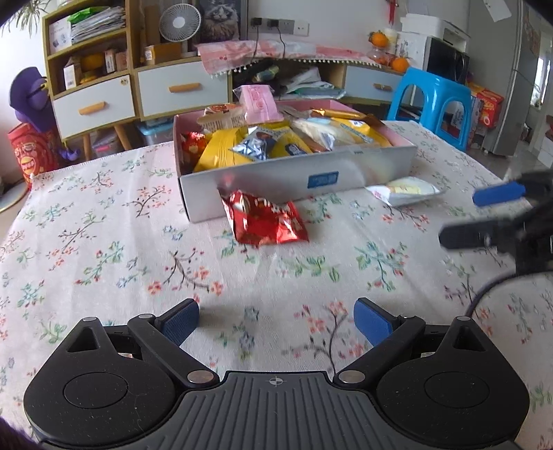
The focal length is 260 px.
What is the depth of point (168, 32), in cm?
74.5
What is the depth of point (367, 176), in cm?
24.7
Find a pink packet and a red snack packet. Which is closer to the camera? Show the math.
Pink packet: at (256, 97), depth ≈ 26.5 cm
Red snack packet: at (258, 222), depth ≈ 18.5 cm
Comparison: 18.5 < 26.5
Closer to the camera: red snack packet
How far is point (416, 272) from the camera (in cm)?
17.5
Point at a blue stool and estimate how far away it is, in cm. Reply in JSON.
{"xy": [440, 91], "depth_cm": 79.2}
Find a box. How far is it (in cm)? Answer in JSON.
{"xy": [158, 53], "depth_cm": 71.7}
